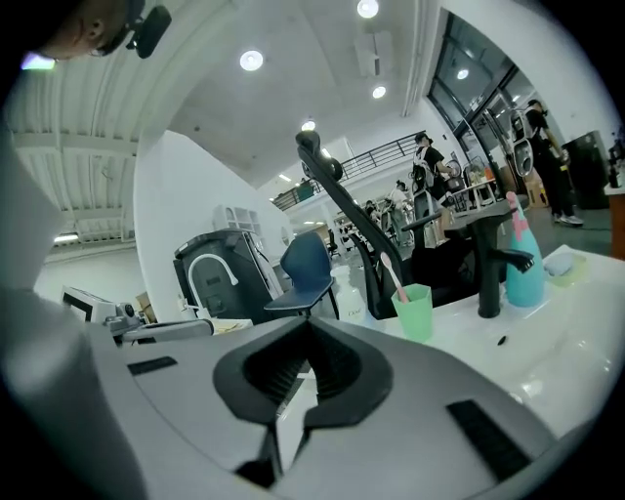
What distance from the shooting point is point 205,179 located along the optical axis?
7.398 feet

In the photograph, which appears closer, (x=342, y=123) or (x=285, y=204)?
(x=342, y=123)

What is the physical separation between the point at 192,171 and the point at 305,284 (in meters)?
2.75

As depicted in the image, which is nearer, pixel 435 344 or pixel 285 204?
pixel 435 344

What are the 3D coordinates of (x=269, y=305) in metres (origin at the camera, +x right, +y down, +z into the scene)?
(-0.279, 0.383, 0.908)

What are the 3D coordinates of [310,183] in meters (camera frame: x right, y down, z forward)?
(-0.070, -2.565, 5.687)

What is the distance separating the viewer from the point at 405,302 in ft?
0.72

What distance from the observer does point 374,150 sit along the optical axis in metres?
4.63

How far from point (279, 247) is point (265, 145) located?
3937 mm

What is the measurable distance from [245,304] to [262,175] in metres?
6.42

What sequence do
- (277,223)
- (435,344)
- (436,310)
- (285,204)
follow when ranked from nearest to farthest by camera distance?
(435,344) < (436,310) < (277,223) < (285,204)

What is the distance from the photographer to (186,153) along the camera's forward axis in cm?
190.5

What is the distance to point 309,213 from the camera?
5831 millimetres

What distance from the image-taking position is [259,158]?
16.881ft

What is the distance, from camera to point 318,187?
558.3cm

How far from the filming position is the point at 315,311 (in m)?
1.58

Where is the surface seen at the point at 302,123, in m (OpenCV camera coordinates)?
(-0.322, -4.166, 4.144)

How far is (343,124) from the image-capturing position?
14.734 feet

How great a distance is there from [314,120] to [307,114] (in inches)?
15.43

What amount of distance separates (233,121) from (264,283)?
4.94m

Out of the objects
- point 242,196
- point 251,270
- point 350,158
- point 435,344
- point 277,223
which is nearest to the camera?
point 435,344

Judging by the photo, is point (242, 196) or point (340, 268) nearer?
point (340, 268)

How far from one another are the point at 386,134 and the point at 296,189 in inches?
163.52
